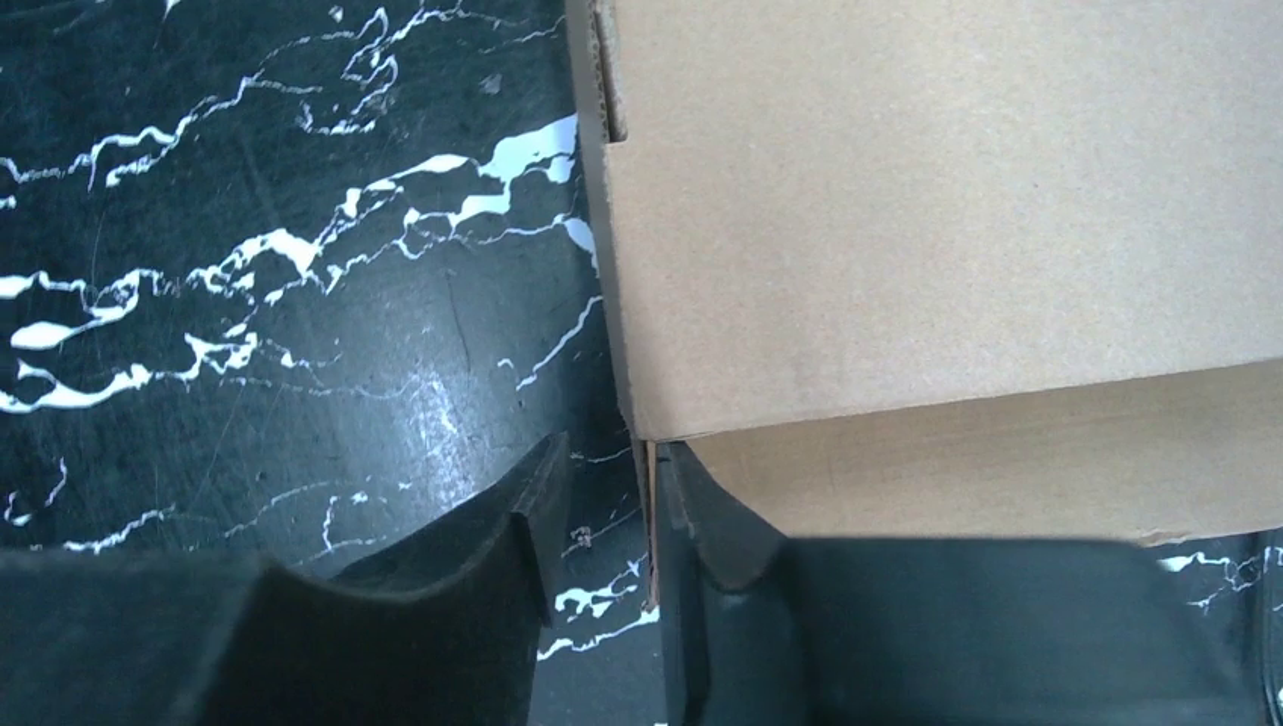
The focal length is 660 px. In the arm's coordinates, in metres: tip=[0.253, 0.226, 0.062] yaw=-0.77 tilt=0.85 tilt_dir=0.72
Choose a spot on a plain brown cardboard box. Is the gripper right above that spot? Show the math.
Plain brown cardboard box: pixel (937, 195)
Spot straight below the gripper: (600, 424)
Offset right in the image ~ 0.067 m
Offset up in the image ~ 0.053 m
Image right, in the arm's axes = (cos(yaw), sin(yaw)) = (cos(-0.77), sin(-0.77)) = (0.718, -0.696)
Image up, in the arm's axes = (-sin(yaw), cos(yaw)) = (0.696, 0.718)
Move = offset right * image right + offset up * image up = 0.067 * (0.718, -0.696) + 0.053 * (0.696, 0.718) = (0.085, -0.009) m
Target = tip + move = (0.253, 0.226) + (0.085, -0.009) = (0.338, 0.217) m
Distance to move = sqrt(0.085**2 + (-0.009)**2) = 0.085 m
Lined up (within 0.02 m)? 0.085 >= 0.02, so no
